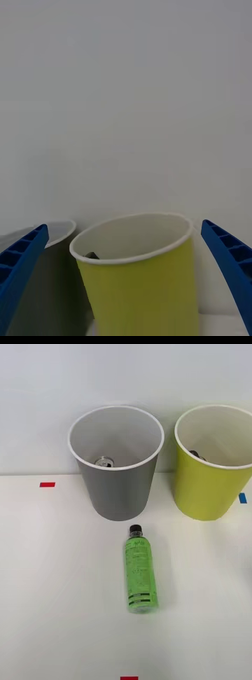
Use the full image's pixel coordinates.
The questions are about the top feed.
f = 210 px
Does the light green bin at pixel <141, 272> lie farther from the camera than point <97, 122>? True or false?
false
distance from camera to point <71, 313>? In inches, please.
16.0in
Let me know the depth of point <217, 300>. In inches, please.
16.9in
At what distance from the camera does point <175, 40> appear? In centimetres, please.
37.8cm
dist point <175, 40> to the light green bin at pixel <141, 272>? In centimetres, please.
39.5cm
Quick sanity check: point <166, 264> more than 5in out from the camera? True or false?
true
